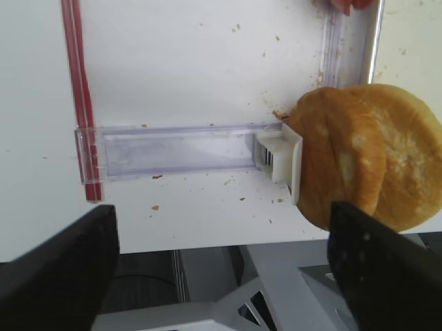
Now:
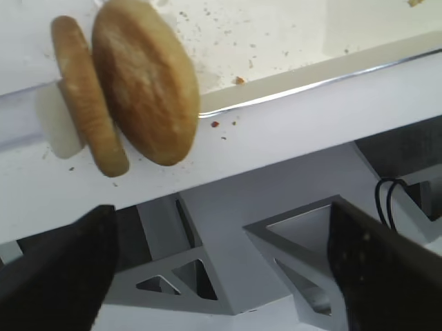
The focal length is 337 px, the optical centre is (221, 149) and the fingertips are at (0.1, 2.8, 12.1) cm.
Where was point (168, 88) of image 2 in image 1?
[432, 178]
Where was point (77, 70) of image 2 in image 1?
[375, 150]
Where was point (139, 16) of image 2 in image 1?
[422, 112]
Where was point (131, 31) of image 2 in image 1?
[408, 122]
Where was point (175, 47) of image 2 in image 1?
out of view
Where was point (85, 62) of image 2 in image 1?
[383, 145]
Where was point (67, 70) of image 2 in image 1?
[364, 147]
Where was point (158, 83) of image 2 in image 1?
[419, 170]
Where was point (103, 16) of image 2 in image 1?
[366, 97]
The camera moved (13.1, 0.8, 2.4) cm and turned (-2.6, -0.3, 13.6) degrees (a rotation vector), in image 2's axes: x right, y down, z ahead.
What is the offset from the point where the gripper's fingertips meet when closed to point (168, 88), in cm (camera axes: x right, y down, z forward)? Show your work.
In image 1: (432, 178)
Lens distortion: small
Without the rotation = (432, 178) rotated by (2.6, 0.3, -13.6) degrees = (434, 112)
Disparity in x = 434 - 168 = 266 px
Pixels from centre = 434 - 221 = 213 px
Depth = (focal length * move right - pixels from centre * move ahead) / disparity = (337 * 13.1 - 213 * 2.4) / 266 = (4414.7 - 511.2) / 266 = 3903.5 / 266 = 14.7 cm
Right of the camera = (x - centre x) * depth / focal length = (168 - 221) * 14.7 / 337 = -2.3 cm
Down from the camera = (y - centre y) * depth / focal length = (88 - 149) * 14.7 / 337 = -2.7 cm
Offset = (right, down, depth) - fingertips = (-2.3, -2.7, 14.7) - (0.1, 2.8, 12.1) = (-2.4, -5.5, 2.6) cm
Is that point where the fingertips would close? no
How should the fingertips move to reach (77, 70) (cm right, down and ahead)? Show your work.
In image 1: (375, 150)
Lens distortion: small
Without the rotation = (375, 150) rotated by (2.6, 0.3, -13.6) degrees = (372, 98)
Disparity in x = 372 - 77 = 295 px
Pixels from centre = 372 - 221 = 151 px
Depth = (focal length * move right - pixels from centre * move ahead) / disparity = (337 * 13.1 - 151 * 2.4) / 295 = (4414.7 - 362.4) / 295 = 4052.3 / 295 = 13.7 cm
Right of the camera = (x - centre x) * depth / focal length = (77 - 221) * 13.7 / 337 = -5.9 cm
Down from the camera = (y - centre y) * depth / focal length = (70 - 149) * 13.7 / 337 = -3.2 cm
Offset = (right, down, depth) - fingertips = (-5.9, -3.2, 13.7) - (0.1, 2.8, 12.1) = (-6.0, -6.0, 1.6) cm
Is that point where the fingertips would close? no
